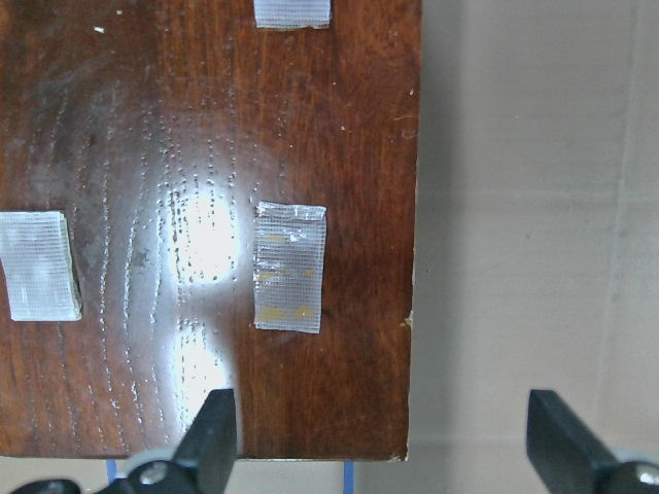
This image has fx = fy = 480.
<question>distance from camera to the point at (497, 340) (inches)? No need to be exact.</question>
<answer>18 in.</answer>
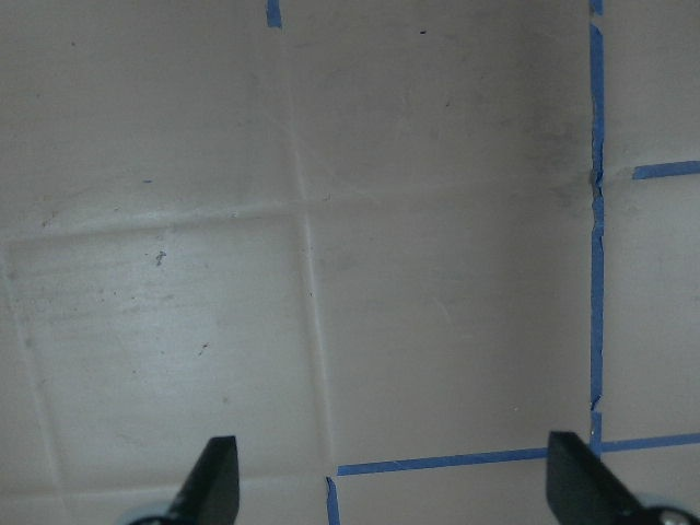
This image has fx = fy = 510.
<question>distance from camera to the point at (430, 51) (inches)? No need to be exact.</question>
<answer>15 in.</answer>
